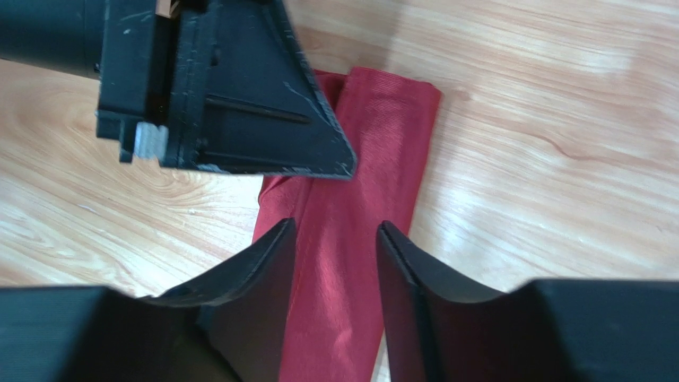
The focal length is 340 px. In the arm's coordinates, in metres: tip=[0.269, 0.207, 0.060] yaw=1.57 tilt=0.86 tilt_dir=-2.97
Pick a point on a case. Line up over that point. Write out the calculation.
Case: at (390, 143)
Going straight down, the gripper lands at: (349, 218)
Error right in the image ≈ 0.023 m
Error up in the image ≈ 0.039 m
Image right, in the arm's axes = (cos(yaw), sin(yaw)) = (cos(1.57), sin(1.57)) = (0.001, 1.000)
Image up, in the arm's axes = (-sin(yaw), cos(yaw)) = (-1.000, 0.001)
Move = error right × image right + error up × image up = 0.023 × (0.001, 1.000) + 0.039 × (-1.000, 0.001) = (-0.039, 0.023) m
New position = tip + move = (0.269, 0.207) + (-0.039, 0.023) = (0.230, 0.230) m
Distance to move = √((-0.039)² + 0.023²) = 0.045 m
Already lined up (within 0.02 m)? 0.045 ≥ 0.02, so no
